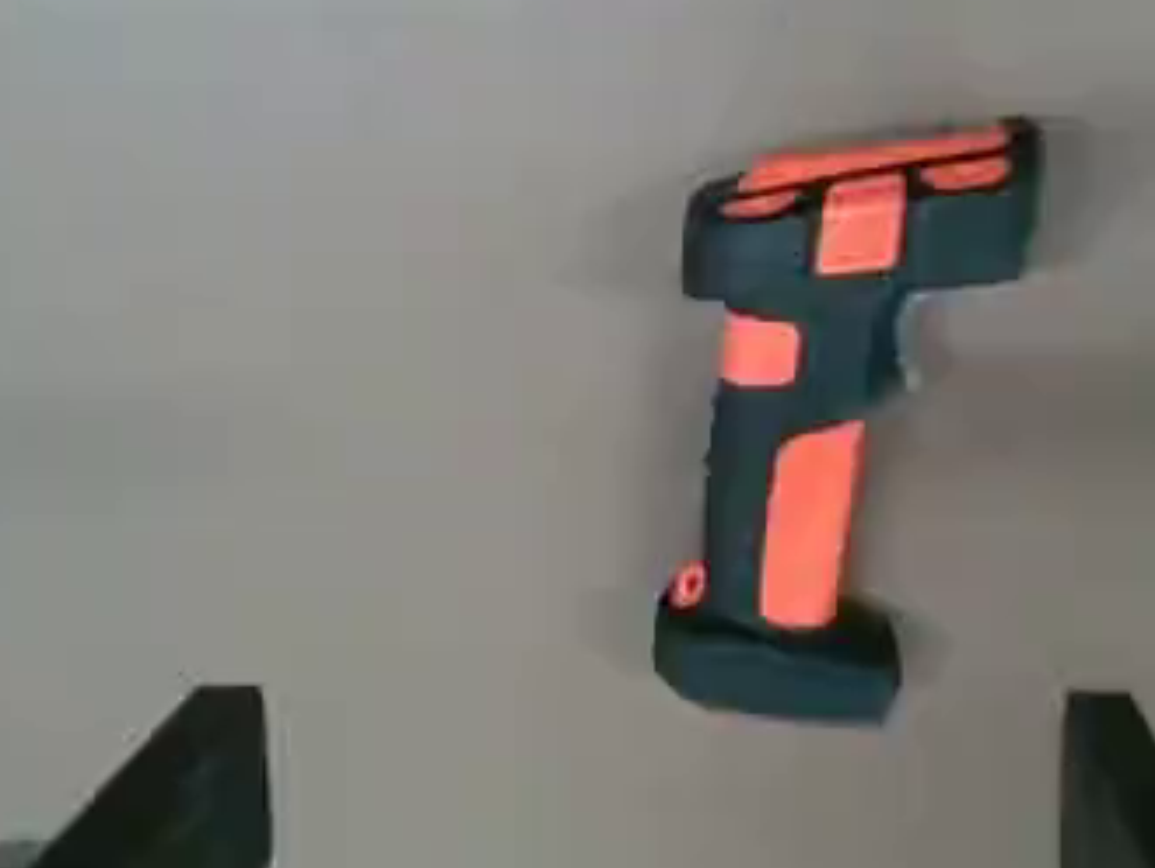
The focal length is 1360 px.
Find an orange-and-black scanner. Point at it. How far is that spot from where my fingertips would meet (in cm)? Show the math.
Where the fingertips would meet: at (672, 712), depth ≈ 15.6 cm
Orange-and-black scanner: at (820, 407), depth ≈ 39.1 cm
Forward = object depth − fingertip depth = 39.1 − 15.6 = 23.5 cm
Right of the fingertips ≈ 3.0 cm
Down from the fingertips ≈ -1.2 cm
Straight-line distance = √(forward² + right² + down²) = √(23.5² + 3.0² + (-1.2)²) = 23.7 cm
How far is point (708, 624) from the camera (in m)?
0.418
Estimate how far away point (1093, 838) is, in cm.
12.4
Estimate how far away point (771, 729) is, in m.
0.445
